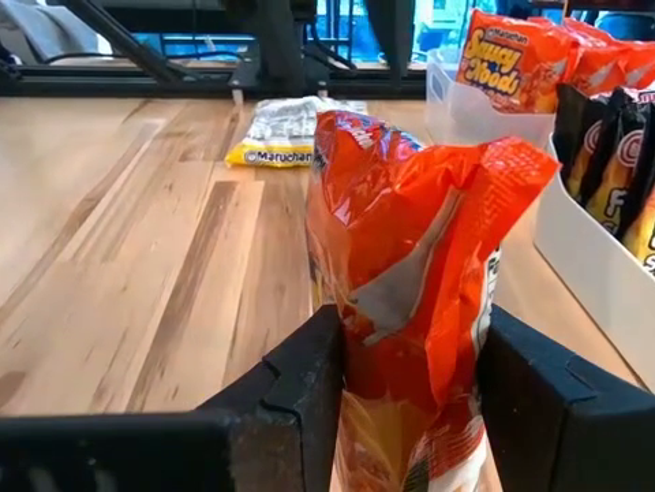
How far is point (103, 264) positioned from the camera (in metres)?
0.32

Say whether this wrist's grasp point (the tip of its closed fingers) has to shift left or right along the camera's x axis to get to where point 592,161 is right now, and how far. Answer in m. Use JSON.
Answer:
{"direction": "right", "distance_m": 0.146}

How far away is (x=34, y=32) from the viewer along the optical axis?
1.54 meters

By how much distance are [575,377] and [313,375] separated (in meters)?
0.04

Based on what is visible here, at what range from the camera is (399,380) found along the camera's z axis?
8.7 cm

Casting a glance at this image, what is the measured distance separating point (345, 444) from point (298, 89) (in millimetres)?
522

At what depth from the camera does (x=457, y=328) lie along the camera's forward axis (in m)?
0.08

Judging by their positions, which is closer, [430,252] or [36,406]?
[430,252]

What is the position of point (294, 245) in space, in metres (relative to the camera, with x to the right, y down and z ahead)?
(-0.024, 0.000, 0.331)

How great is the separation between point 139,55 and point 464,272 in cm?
59.3

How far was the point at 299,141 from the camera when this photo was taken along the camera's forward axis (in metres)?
0.42

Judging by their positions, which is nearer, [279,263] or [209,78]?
[279,263]

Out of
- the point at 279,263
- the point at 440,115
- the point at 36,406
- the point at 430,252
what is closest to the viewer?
the point at 430,252

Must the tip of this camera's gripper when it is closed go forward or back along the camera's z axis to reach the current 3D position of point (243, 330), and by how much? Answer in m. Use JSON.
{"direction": "forward", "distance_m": 0.158}

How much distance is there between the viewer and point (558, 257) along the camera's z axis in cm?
29.2

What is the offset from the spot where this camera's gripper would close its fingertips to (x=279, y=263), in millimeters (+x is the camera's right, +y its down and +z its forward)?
(-53, -7, 207)

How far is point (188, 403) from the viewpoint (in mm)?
226

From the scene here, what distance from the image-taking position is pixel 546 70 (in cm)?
38.7

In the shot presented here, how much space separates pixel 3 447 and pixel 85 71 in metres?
0.68

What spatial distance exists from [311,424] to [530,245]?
0.30 m

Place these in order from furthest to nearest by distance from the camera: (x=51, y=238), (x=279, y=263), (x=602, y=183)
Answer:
(x=51, y=238) > (x=279, y=263) > (x=602, y=183)

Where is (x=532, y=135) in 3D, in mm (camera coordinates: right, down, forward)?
(193, -103, 400)

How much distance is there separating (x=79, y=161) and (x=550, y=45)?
17.86 inches

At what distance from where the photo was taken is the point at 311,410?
6.8cm

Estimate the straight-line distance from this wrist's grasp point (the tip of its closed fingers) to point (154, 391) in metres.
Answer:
0.17

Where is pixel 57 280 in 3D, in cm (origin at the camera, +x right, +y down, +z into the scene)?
(-17.5, 2.3, 30.4)

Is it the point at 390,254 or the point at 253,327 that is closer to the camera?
the point at 390,254
